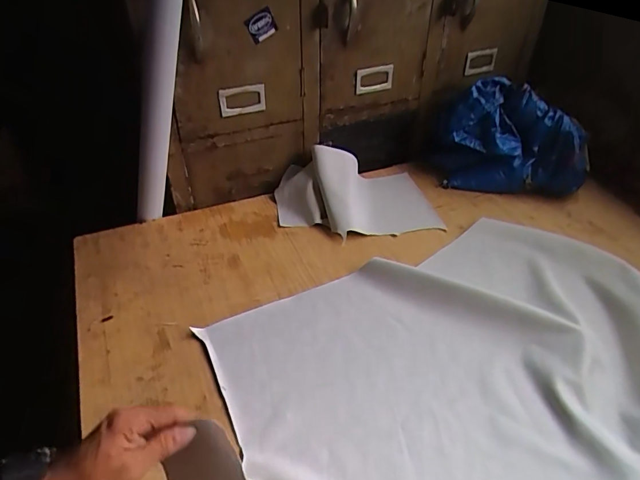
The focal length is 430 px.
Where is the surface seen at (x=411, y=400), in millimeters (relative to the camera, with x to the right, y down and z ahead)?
(129, 227, 613)

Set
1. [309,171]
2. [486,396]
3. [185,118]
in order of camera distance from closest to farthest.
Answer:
[486,396]
[185,118]
[309,171]

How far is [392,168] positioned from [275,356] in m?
0.628

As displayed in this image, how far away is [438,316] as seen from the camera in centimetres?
70.8

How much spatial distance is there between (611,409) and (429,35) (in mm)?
822

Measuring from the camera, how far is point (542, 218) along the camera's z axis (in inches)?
37.79

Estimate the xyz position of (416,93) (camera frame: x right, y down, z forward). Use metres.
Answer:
(0.236, -0.359, 1.059)

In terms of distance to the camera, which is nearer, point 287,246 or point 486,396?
point 486,396

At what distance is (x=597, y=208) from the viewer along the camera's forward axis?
0.982 meters

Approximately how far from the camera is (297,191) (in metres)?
0.954

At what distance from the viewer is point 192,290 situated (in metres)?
0.751

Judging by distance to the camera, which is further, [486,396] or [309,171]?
[309,171]

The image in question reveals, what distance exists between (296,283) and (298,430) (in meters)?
0.275

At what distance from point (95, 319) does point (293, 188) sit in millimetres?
465

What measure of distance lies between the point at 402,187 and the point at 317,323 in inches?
17.69

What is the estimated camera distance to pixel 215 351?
65.2 centimetres

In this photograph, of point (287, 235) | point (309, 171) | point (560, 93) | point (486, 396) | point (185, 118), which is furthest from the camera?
point (560, 93)

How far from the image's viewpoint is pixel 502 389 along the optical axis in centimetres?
62.0

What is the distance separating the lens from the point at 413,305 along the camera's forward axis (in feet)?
2.383

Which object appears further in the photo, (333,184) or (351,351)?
(333,184)

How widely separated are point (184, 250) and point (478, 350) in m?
0.544

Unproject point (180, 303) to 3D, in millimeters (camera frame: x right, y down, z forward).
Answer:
(-233, 107, 723)

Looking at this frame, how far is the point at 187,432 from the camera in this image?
0.417m
